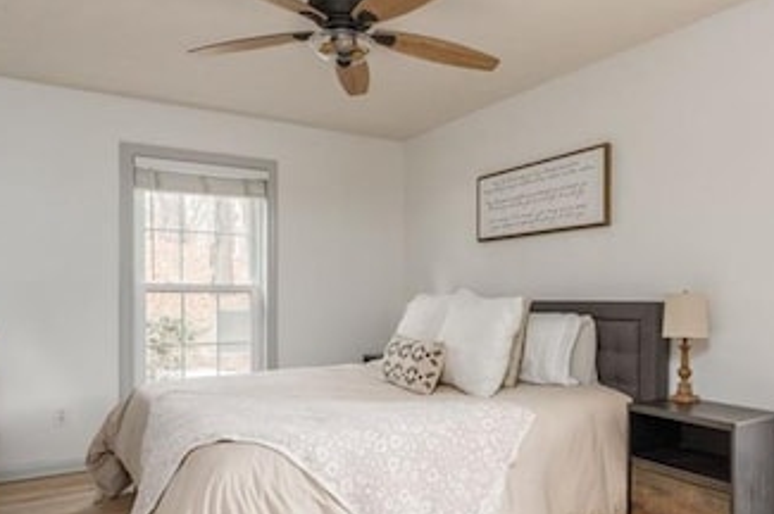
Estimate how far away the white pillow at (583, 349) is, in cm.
348.0
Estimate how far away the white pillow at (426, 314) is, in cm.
386.3
